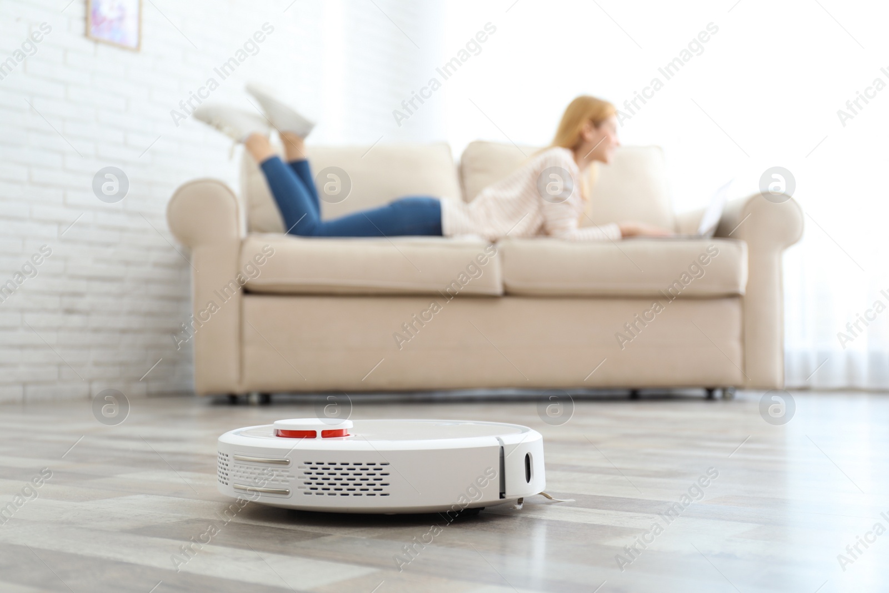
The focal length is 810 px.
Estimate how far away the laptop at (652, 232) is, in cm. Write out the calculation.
Opposite edges: (619, 226), (733, 179)
True size ~ 43.5 cm
Apparent size = sqrt((733 - 619)**2 + (226 - 179)**2) = 123 px
Depth = focal length * true size / apparent size = 810 * 43.5 / 123 = 286.5 cm
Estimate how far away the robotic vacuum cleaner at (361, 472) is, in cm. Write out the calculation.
Opposite edges: (216, 463), (545, 467)
True size ~ 32.3 cm
Apparent size = sqrt((545 - 216)**2 + (467 - 463)**2) = 329 px
Depth = focal length * true size / apparent size = 810 * 32.3 / 329 = 79.5 cm
